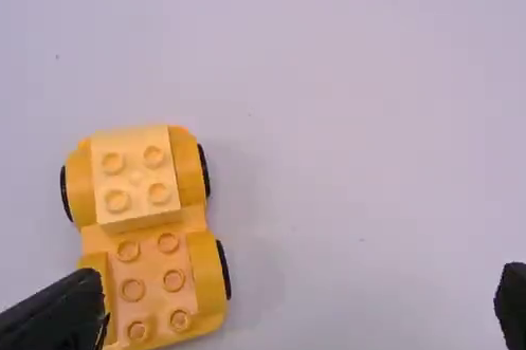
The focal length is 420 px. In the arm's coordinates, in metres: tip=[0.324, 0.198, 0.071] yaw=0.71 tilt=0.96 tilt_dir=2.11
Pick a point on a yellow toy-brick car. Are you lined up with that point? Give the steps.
Yellow toy-brick car: at (134, 183)
Where the gripper would land if it went straight down: (247, 322)
Offset right in the image ≈ -0.053 m
Offset up in the image ≈ 0.048 m
Image right, in the arm's axes = (cos(yaw), sin(yaw)) = (cos(0.71), sin(0.71)) = (0.758, 0.652)
Image up, in the arm's axes = (-sin(yaw), cos(yaw)) = (-0.652, 0.758)
Move = offset right × image right + offset up × image up = -0.053 × (0.758, 0.652) + 0.048 × (-0.652, 0.758) = (-0.071, 0.002) m
Target = tip + move = (0.324, 0.198) + (-0.071, 0.002) = (0.253, 0.200) m
Distance to move = √((-0.071)² + 0.002²) = 0.071 m
Lined up (within 0.02 m)? 0.071 ≥ 0.02, so no
